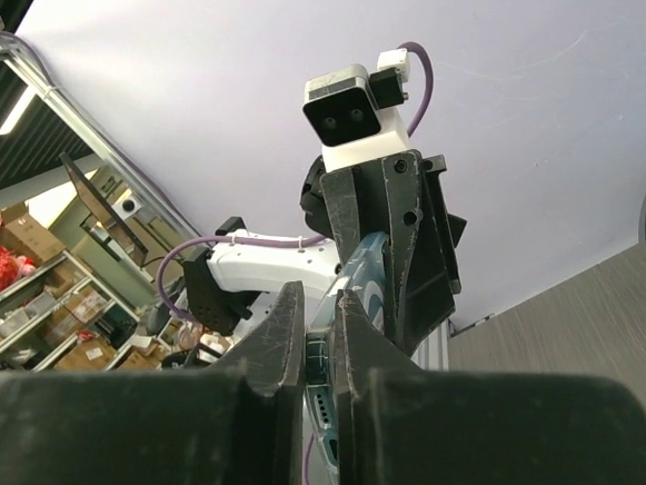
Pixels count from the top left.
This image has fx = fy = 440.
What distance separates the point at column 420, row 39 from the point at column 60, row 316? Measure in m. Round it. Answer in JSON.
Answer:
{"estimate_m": 3.88}
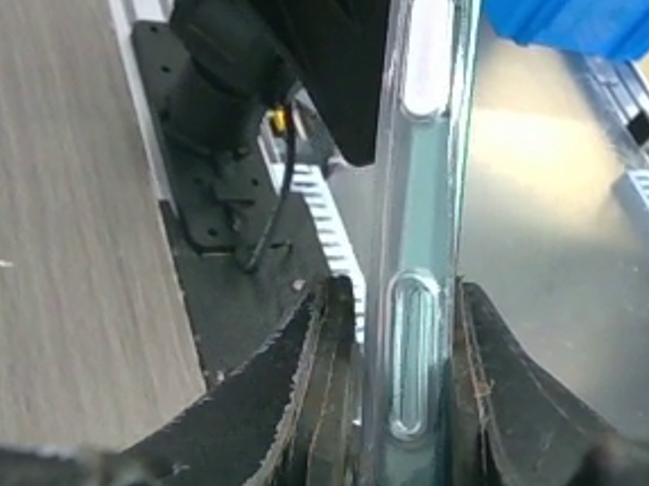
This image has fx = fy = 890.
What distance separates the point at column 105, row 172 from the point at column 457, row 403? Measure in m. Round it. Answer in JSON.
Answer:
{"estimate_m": 0.50}
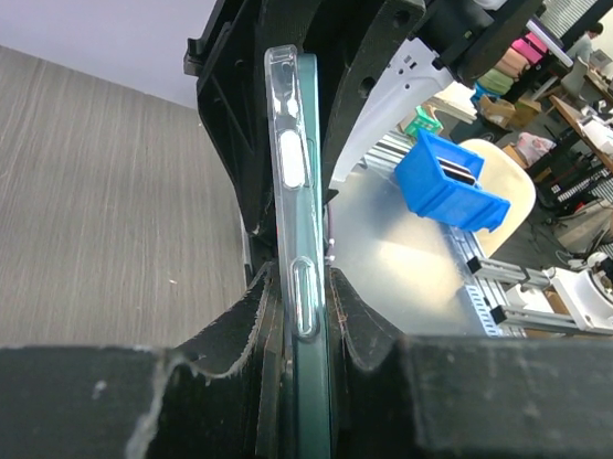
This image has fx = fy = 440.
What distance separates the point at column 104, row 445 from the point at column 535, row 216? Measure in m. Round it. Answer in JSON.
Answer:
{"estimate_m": 4.19}
